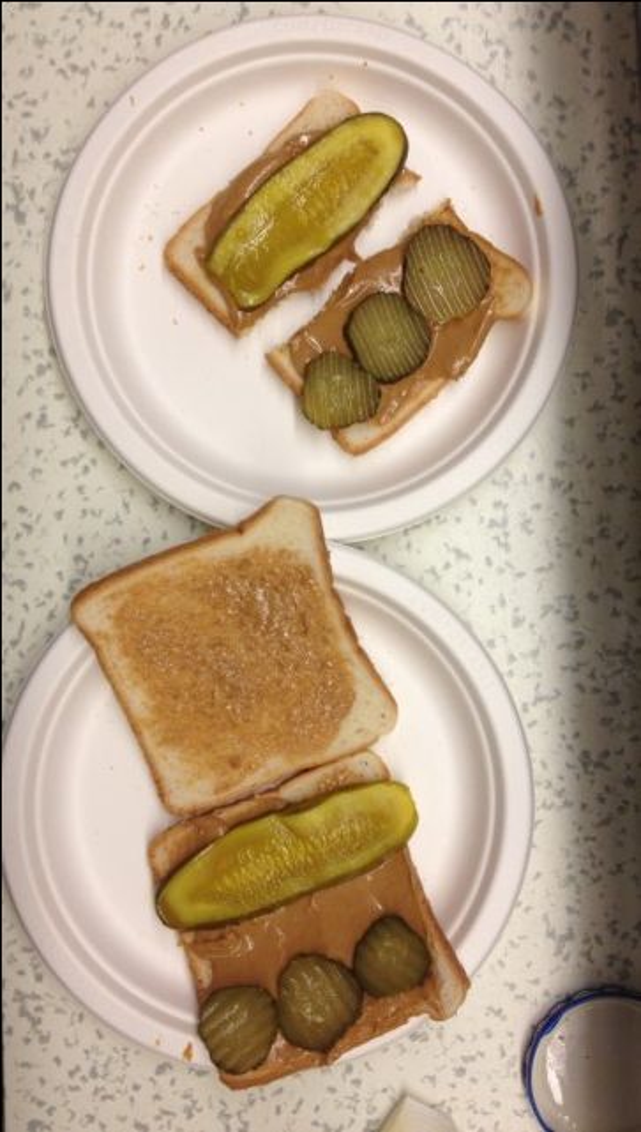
- I want to know how far the sliced pickle chip at (288, 855) is from the open-faced sandwich at (274, 795). I need it in inches.
- 1.2 in
- I want to know how far the round pickle slice at (316, 1002) is from the white paper plate at (225, 380). I need it in inches.
- 10.4 in
- I want to know how far pixel (2, 30) is from pixel (295, 53). I need it in inches.
- 5.3 in
